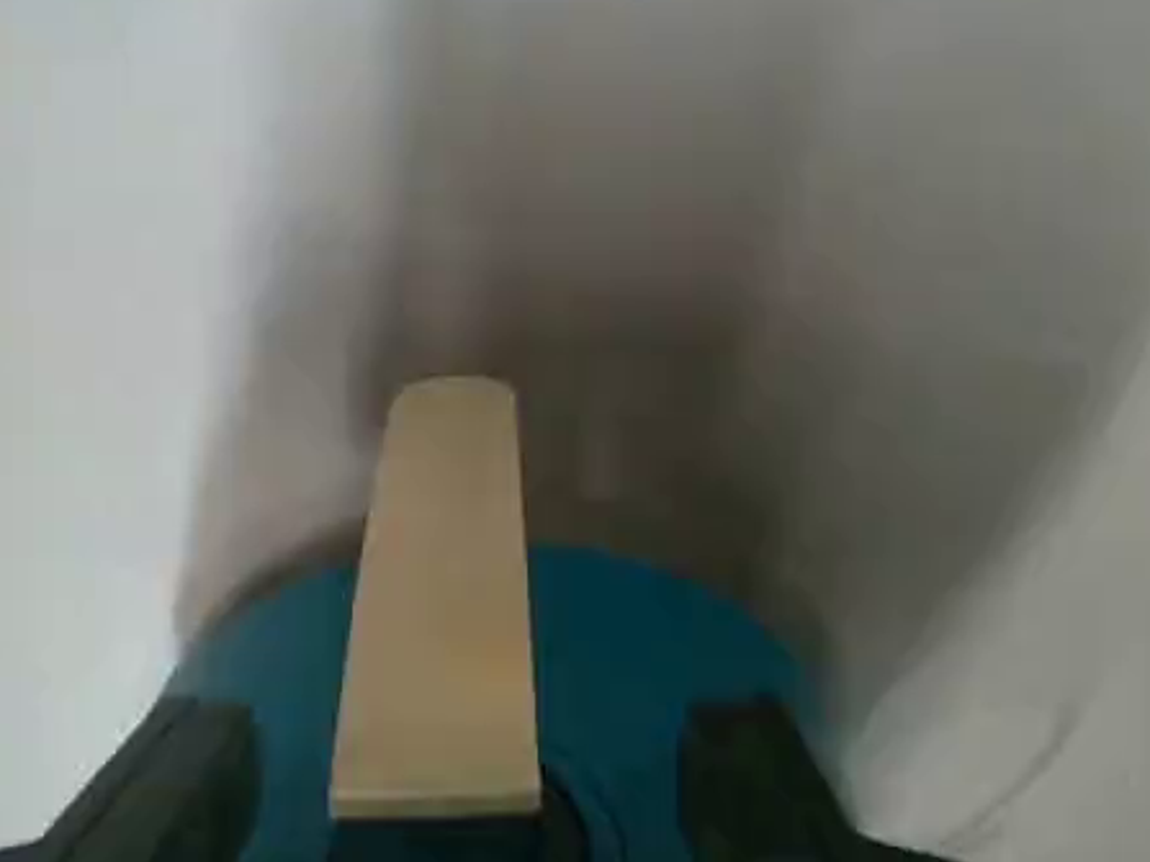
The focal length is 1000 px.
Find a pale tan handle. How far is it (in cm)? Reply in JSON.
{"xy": [438, 721], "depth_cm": 17.1}
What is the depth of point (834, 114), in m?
0.241
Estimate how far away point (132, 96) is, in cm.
23.3
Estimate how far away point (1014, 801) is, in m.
0.375
